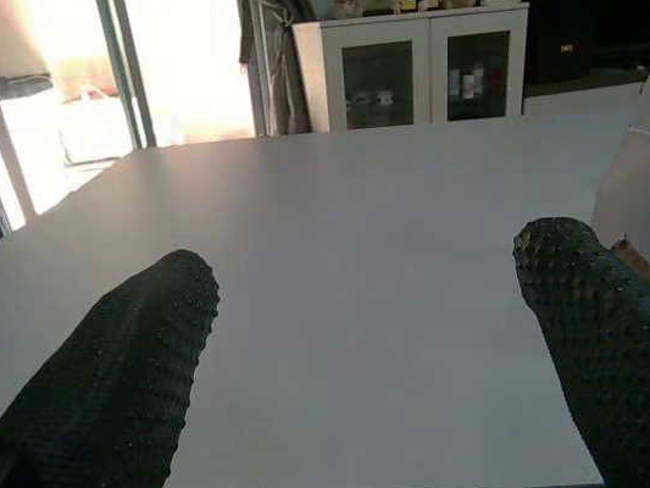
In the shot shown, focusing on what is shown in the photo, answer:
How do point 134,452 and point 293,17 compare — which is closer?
point 134,452

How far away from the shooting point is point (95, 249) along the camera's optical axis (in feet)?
1.426

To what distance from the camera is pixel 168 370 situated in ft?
0.249

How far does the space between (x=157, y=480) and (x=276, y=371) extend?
0.191 m

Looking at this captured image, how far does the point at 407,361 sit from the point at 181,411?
190 millimetres

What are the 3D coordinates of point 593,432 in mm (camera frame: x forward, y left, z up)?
(73, -40, -28)

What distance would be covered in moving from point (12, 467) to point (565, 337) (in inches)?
3.10

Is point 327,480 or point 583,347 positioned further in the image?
point 327,480

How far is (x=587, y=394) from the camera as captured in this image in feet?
0.245

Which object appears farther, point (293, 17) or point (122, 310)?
point (293, 17)

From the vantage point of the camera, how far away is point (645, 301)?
0.067m

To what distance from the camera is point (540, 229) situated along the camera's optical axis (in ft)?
0.298

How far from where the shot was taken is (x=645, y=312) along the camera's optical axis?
2.56 inches

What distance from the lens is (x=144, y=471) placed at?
0.068m

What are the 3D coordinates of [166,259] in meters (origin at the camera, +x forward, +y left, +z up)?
(0.090, 0.029, -0.003)

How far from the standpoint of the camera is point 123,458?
0.063 m
